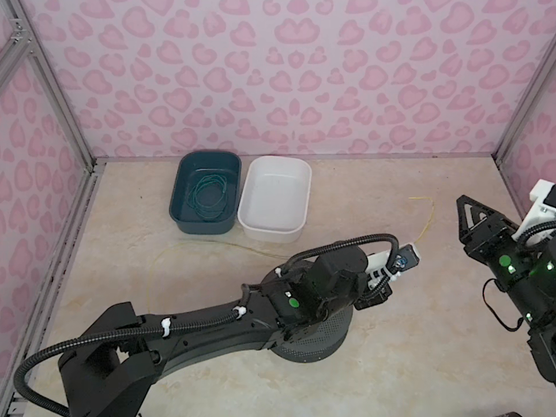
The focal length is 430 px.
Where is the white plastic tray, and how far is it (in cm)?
(275, 196), 116.0 cm
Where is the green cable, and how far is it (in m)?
(210, 213), 1.093 m
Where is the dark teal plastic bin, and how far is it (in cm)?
(206, 197), 116.3 cm
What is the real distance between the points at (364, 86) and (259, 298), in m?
0.71
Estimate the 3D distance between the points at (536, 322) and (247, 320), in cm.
35.5
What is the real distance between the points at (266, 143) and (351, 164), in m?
0.25
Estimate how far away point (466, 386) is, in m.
0.84
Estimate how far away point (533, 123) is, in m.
1.13
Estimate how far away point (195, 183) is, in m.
1.15
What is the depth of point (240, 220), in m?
1.02
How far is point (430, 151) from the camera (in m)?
1.26
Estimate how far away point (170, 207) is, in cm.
105.1
